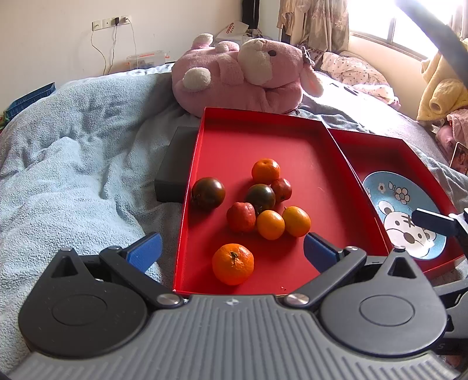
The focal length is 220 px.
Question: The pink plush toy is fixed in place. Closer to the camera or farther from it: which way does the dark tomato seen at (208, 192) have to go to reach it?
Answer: farther

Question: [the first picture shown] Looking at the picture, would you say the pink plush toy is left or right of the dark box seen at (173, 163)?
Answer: right

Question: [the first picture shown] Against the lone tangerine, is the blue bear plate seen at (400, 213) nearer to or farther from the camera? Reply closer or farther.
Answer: farther

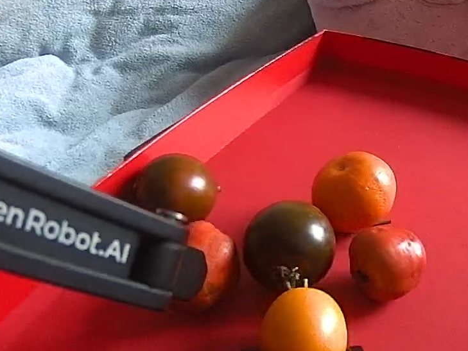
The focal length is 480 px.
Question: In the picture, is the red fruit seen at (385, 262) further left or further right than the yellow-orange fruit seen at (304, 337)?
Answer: right

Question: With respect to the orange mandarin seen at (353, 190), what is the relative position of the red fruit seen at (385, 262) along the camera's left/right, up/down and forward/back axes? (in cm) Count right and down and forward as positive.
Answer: (1.0, 3.0, -2.4)

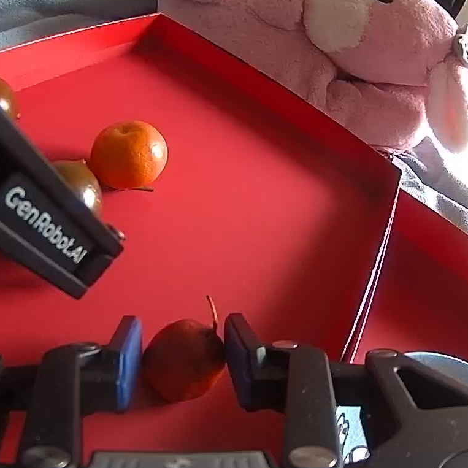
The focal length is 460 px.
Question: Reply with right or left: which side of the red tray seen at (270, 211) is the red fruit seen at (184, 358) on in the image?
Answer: left

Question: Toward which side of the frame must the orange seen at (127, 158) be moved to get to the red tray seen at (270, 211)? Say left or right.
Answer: right

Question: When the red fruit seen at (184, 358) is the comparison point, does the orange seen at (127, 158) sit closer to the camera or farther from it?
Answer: farther

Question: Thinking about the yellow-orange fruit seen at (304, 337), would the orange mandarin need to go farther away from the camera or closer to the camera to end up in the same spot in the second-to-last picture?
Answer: closer

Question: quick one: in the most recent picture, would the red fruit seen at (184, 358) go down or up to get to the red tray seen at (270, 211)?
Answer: up

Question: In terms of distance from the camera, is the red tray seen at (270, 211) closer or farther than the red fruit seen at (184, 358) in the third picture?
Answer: farther

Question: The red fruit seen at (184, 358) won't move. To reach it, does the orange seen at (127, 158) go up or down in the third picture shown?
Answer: down

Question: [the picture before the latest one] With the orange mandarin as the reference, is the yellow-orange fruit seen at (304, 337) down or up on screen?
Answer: down

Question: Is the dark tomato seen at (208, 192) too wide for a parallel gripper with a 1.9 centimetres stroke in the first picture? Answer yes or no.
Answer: Yes

